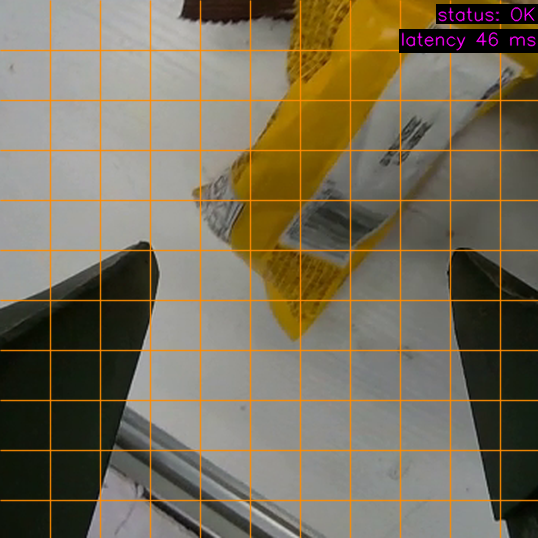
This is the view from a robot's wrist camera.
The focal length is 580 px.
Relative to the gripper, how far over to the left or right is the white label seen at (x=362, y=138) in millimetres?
15 mm to the right.
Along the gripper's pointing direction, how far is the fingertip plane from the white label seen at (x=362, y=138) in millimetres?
13 mm.
